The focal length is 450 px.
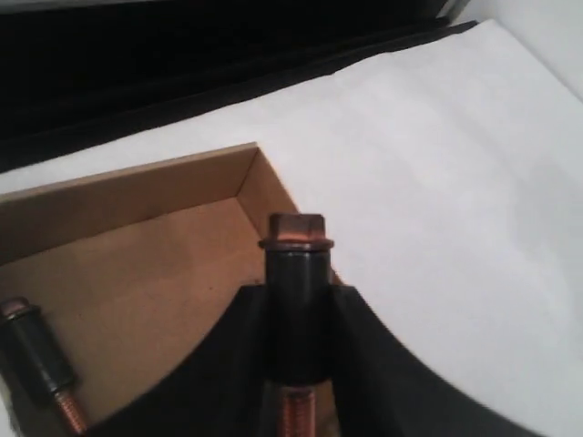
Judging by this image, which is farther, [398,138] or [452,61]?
[452,61]

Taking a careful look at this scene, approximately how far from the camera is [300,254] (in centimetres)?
11.1

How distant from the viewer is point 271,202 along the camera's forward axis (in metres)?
0.29

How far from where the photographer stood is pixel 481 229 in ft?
1.40

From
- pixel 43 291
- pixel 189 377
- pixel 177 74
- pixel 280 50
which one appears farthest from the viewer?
pixel 280 50

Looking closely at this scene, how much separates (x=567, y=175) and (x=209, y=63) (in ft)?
1.48

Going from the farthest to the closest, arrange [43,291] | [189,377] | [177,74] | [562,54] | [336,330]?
[562,54]
[177,74]
[43,291]
[336,330]
[189,377]

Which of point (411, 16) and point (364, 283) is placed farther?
point (411, 16)

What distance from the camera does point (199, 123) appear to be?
14.01 inches

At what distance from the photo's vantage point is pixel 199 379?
0.07 m

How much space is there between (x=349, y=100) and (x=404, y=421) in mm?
420

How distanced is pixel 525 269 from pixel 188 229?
1.024ft

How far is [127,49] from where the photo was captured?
0.34 m

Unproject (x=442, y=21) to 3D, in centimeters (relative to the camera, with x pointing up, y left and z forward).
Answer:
(26.6, -22.4, 67.9)

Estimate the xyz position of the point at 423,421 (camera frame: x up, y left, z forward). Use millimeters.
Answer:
(-30, -18, 61)

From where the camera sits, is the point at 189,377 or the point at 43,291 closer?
the point at 189,377

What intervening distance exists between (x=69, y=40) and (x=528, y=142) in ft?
1.70

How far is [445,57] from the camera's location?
0.61 metres

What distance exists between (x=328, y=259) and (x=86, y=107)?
10.46 inches

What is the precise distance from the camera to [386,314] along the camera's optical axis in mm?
324

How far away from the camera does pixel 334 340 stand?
0.10 metres

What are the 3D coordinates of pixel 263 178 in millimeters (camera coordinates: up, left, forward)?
(13, 19, 294)

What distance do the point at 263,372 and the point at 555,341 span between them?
0.36 meters
